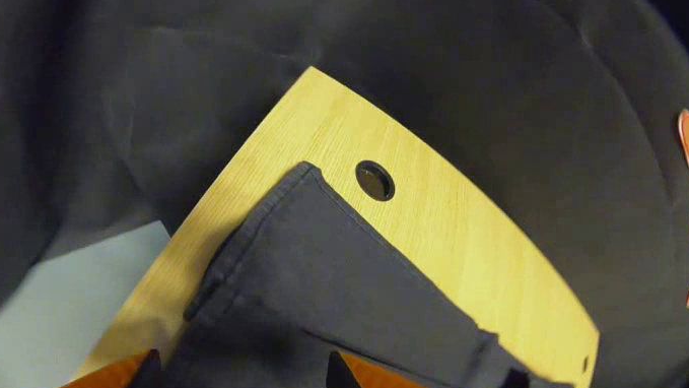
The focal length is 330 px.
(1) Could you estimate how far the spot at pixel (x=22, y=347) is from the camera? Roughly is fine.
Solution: 43 cm or so.
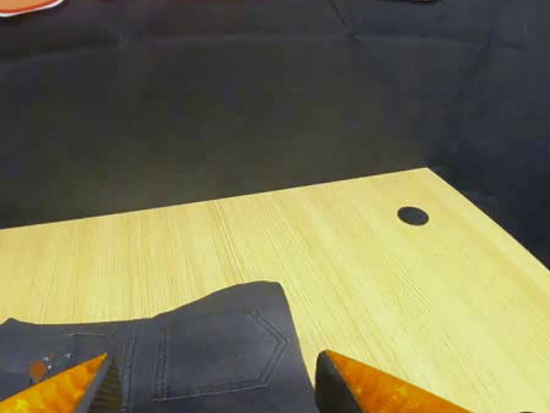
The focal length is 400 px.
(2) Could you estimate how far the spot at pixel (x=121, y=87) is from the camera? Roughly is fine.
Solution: 48 cm or so.
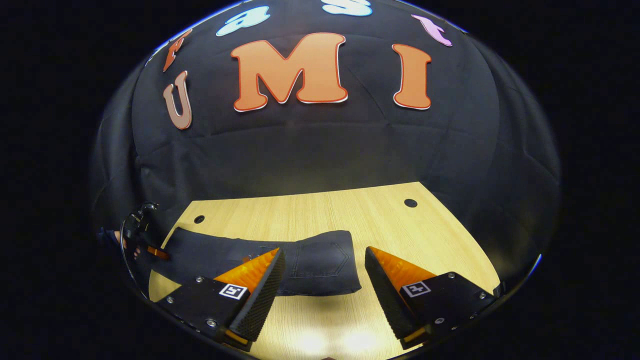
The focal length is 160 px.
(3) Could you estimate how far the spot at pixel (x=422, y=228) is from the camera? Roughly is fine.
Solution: 43 cm or so.
